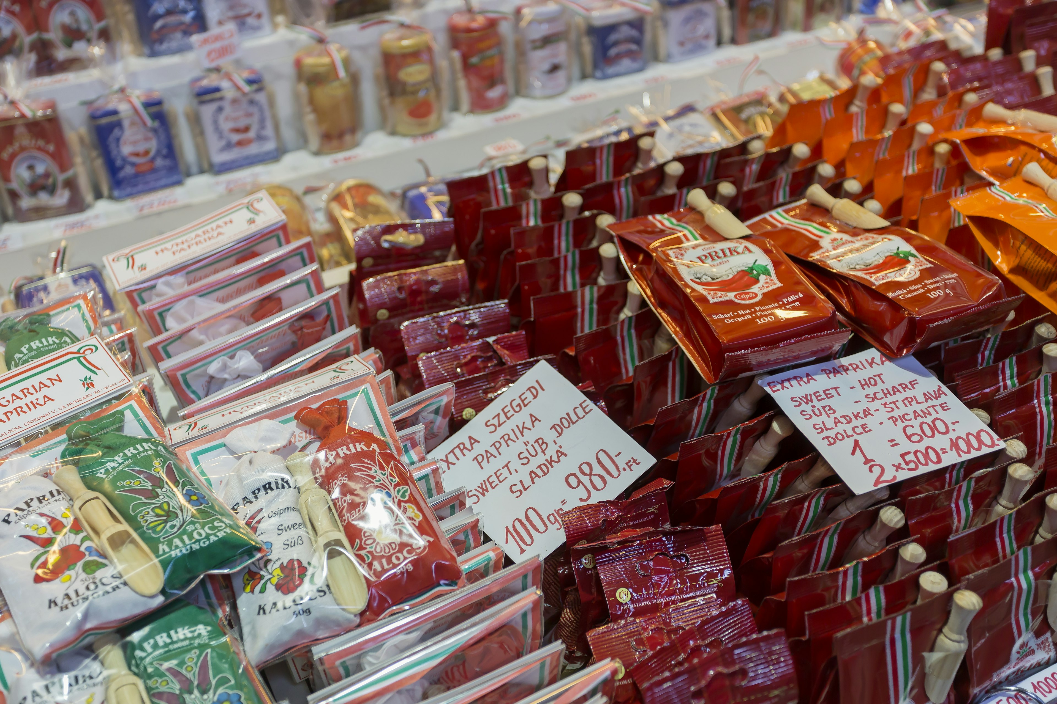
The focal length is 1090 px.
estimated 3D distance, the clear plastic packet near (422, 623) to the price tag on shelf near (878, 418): 28.2 cm.
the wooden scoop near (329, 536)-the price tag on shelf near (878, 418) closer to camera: The wooden scoop.
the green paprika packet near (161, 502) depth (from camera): 50.3 cm.
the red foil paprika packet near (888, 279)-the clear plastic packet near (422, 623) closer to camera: The clear plastic packet.
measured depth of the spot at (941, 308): 60.5 cm.
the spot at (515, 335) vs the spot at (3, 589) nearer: The spot at (3, 589).
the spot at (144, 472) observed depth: 51.5 cm.
